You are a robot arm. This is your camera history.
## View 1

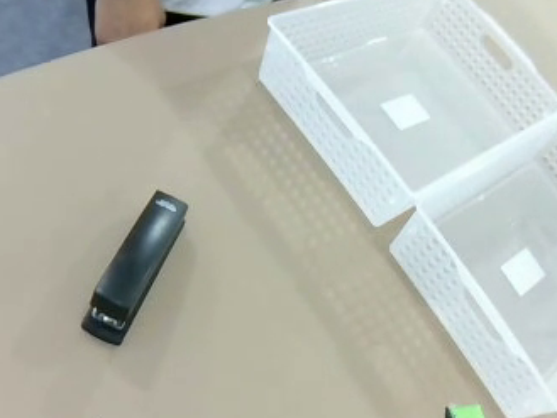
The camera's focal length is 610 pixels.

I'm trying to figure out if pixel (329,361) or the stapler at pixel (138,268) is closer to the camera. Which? The stapler at pixel (138,268)
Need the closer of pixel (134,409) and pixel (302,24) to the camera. Pixel (134,409)
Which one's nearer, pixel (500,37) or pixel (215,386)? Pixel (215,386)
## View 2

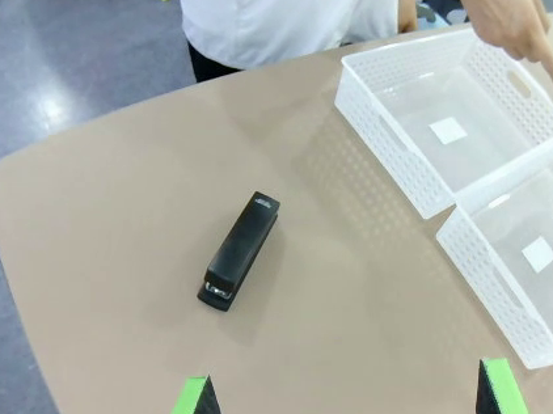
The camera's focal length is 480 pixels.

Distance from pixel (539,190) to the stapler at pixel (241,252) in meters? 0.45 meters
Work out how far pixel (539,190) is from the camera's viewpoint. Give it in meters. 0.61 meters
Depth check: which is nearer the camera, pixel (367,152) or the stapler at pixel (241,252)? The stapler at pixel (241,252)
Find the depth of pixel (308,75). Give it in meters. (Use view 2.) 0.62 meters
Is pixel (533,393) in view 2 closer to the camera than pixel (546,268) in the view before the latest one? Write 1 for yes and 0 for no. 1
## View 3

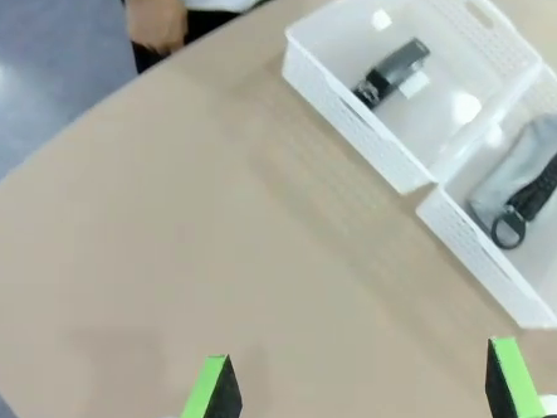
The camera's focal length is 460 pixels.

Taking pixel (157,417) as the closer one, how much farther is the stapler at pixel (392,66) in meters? 0.11 meters
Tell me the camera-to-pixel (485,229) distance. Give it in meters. 0.49 meters
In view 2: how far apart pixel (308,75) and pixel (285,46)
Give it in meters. 0.11 meters
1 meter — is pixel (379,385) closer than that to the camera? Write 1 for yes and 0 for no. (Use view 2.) 1
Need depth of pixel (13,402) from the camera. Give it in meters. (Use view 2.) 1.09 meters
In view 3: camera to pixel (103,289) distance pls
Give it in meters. 0.39 meters
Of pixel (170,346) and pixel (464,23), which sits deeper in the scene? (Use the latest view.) Pixel (464,23)
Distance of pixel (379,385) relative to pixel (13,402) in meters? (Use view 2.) 1.11 meters
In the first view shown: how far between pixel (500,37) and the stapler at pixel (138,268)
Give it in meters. 0.51 meters
